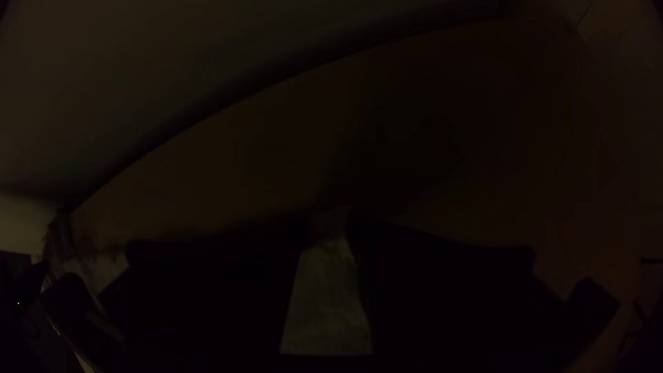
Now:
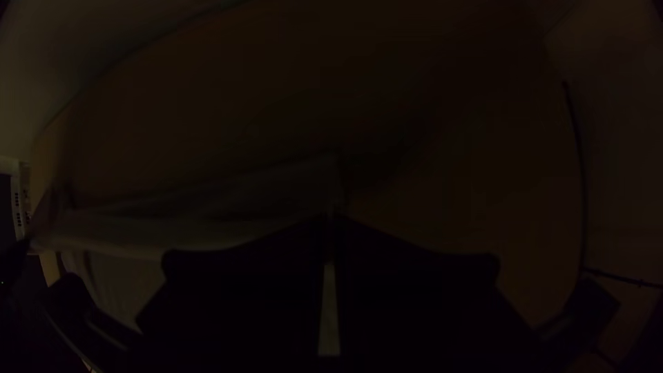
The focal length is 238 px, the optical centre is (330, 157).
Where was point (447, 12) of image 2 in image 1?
[510, 84]
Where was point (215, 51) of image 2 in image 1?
[162, 224]
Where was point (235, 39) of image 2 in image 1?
[179, 207]
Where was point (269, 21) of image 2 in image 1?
[217, 173]
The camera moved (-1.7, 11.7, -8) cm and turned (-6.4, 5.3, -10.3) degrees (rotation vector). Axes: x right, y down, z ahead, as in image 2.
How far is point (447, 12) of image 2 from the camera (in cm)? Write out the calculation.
Same point in image 1: (510, 84)
Lens distortion: too large to triangulate
Depth by eye ~ 19.4 cm
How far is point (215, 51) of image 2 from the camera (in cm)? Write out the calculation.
Same point in image 1: (162, 224)
Lens distortion: too large to triangulate
Depth by eye ~ 20.2 cm
